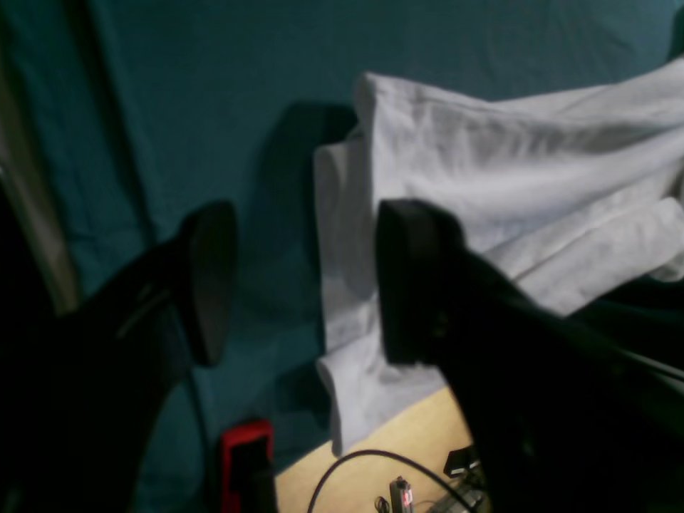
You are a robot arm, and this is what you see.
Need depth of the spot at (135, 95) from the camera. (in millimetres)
146
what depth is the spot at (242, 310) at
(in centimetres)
19.4
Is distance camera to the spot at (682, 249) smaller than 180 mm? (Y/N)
N
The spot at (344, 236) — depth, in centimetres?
20.8
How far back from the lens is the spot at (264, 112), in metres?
0.177
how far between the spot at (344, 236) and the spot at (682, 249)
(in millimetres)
430
